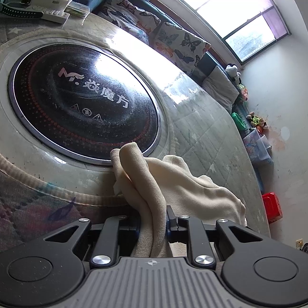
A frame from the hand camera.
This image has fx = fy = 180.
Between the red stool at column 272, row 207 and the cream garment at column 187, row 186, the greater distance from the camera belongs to the red stool.
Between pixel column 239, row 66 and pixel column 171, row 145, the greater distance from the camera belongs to pixel column 239, row 66.
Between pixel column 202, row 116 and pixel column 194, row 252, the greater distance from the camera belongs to pixel column 202, row 116.
